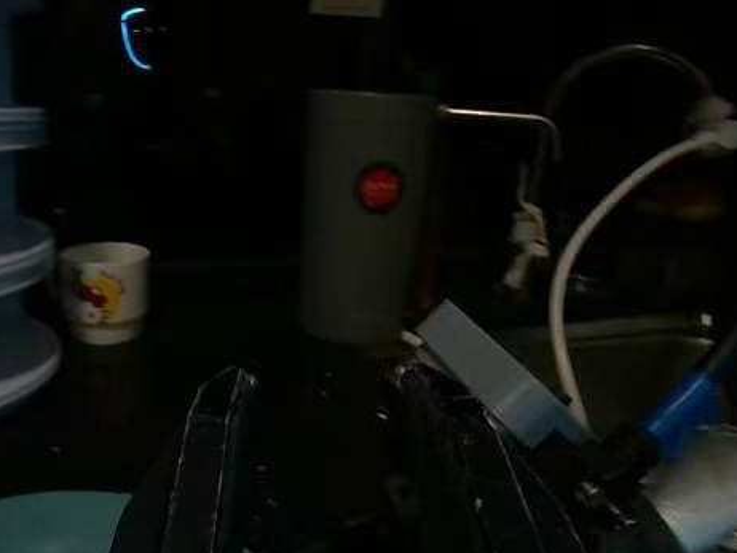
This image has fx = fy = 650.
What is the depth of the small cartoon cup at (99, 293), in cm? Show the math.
True size ≈ 7.6 cm
Opposite edges: (61, 293), (145, 293)
Size in the image = 145 − 61 = 84 px
Distance = focal length × true size ÷ size in the image = 650 × 7.6 ÷ 84 = 58.8 cm
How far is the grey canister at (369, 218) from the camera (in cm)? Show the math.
True size ≈ 11.5 cm
Opposite edges: (303, 215), (421, 221)
Size in the image = √((421 − 303)² + (221 − 215)²) = 118 px
Distance = focal length × true size ÷ size in the image = 650 × 11.5 ÷ 118 = 63.3 cm
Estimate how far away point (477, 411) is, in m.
0.089
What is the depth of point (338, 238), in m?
0.620
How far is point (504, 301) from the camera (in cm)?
77.6
